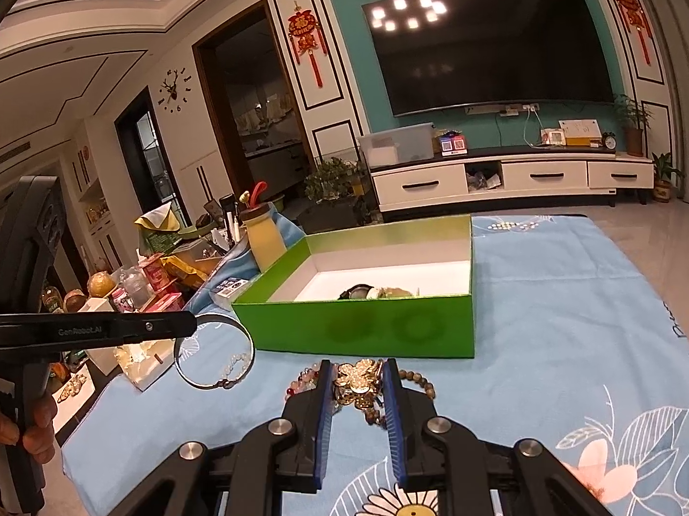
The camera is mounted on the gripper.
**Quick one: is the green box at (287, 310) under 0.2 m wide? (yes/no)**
No

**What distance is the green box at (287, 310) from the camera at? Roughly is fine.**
0.32 m, roughly.

